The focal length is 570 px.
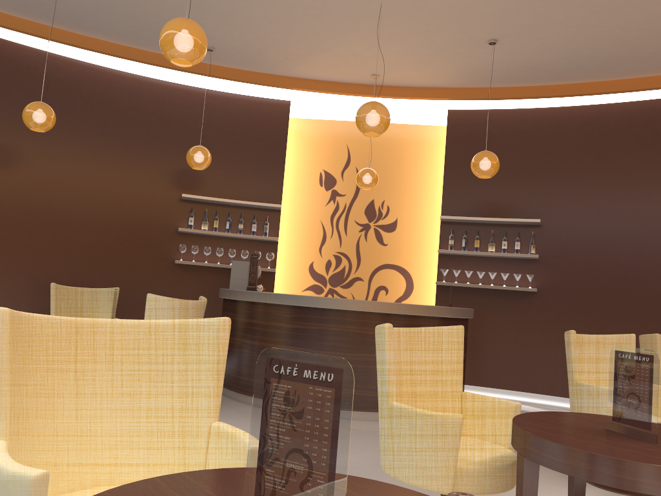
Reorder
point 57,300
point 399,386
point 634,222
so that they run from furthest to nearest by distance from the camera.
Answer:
point 634,222 → point 57,300 → point 399,386

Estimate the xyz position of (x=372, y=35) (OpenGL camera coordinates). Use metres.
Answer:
(0.47, 2.34, -6.30)

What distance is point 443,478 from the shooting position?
7.67 feet

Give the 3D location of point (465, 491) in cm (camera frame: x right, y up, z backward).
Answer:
(56, -101, -237)

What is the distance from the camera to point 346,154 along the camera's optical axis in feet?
28.7

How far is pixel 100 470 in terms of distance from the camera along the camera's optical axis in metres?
1.82

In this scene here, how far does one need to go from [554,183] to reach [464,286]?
176cm

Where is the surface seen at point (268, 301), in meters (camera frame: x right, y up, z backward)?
(-0.59, -0.51, -5.47)

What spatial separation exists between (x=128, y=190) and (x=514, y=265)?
5.11 m

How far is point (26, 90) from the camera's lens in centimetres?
685

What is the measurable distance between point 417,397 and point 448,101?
571cm

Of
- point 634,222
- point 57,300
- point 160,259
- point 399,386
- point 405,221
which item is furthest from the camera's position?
point 405,221

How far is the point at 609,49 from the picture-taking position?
6183 millimetres

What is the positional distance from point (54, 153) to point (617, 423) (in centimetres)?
681

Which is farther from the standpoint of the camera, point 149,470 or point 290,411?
point 149,470

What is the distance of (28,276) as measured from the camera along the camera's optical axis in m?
6.82

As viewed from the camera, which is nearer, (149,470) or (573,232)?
(149,470)

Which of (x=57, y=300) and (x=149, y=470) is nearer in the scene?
(x=149, y=470)

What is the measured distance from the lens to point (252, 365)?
18.2 ft

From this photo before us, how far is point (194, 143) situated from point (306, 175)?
71.2 inches

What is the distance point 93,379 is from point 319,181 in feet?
23.2

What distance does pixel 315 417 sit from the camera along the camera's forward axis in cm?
101

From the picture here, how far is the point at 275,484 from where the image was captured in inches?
40.8
